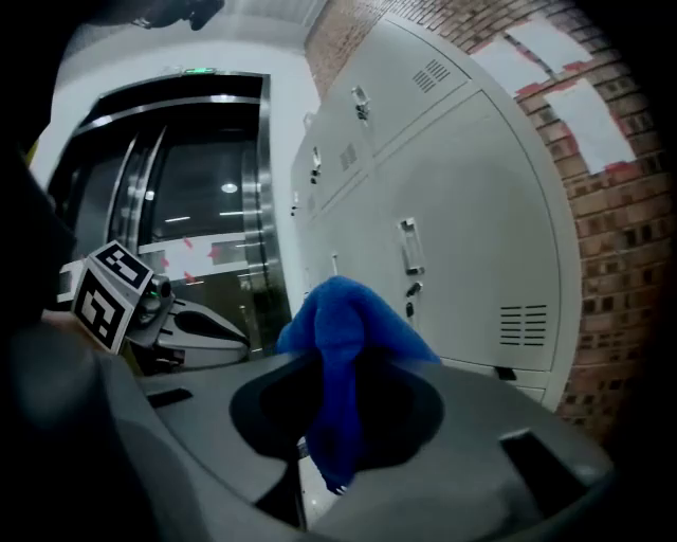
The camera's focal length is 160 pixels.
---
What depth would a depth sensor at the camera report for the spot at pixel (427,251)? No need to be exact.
0.27 m
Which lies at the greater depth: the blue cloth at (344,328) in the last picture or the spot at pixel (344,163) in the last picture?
the spot at pixel (344,163) in the last picture
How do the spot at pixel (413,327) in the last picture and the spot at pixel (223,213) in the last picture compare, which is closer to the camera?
the spot at pixel (413,327) in the last picture
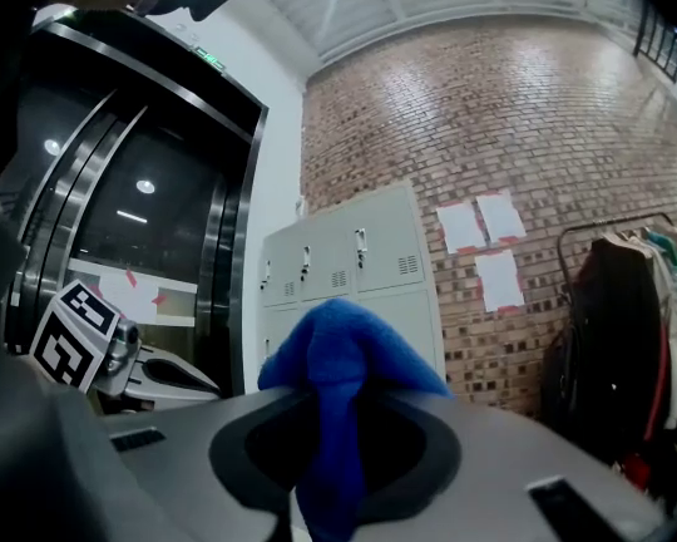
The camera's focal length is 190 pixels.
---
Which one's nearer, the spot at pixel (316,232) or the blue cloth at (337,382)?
the blue cloth at (337,382)
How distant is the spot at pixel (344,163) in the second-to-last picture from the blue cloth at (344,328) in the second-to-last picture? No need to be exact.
0.48 m
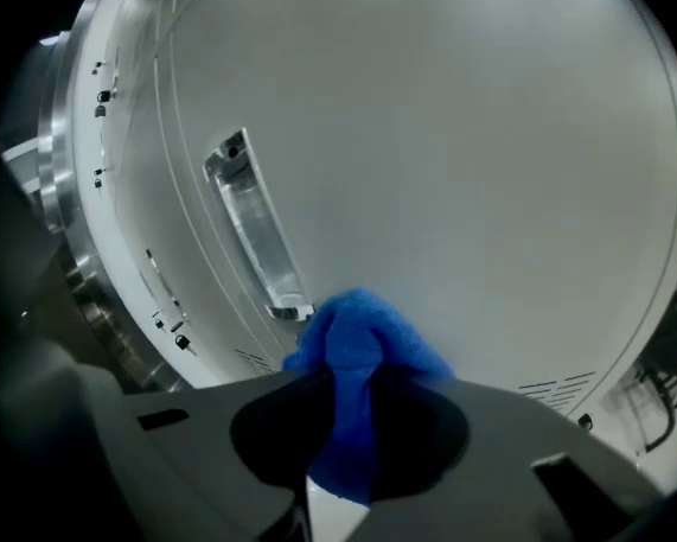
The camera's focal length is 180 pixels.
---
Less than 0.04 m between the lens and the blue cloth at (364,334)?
no
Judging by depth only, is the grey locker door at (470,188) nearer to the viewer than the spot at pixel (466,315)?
yes
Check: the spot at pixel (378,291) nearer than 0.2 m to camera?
yes
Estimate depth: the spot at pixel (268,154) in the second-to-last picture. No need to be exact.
1.42 m
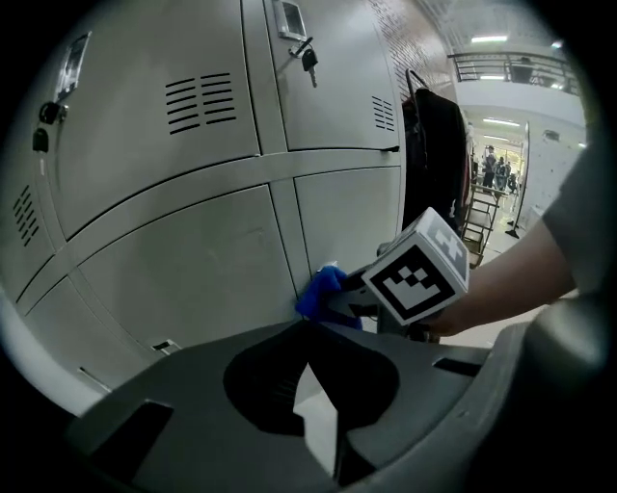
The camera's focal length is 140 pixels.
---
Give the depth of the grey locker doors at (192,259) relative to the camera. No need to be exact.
0.13 m
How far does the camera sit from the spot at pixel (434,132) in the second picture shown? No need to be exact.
1.16 m
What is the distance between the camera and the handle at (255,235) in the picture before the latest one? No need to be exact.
0.10 m
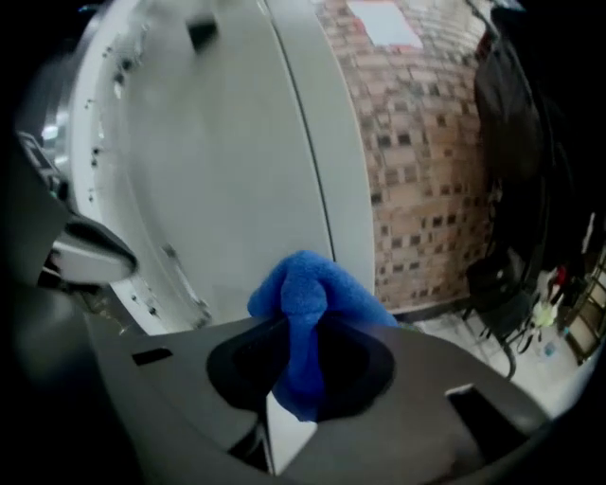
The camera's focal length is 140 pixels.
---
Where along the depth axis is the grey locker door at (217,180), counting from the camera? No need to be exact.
0.11 m
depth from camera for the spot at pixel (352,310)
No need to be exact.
0.09 m
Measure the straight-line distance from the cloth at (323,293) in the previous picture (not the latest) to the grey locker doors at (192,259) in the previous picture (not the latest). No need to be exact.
0.19 m
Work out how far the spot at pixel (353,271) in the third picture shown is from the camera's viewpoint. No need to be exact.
0.08 m
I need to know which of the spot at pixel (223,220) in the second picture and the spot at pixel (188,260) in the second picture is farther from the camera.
the spot at pixel (223,220) in the second picture
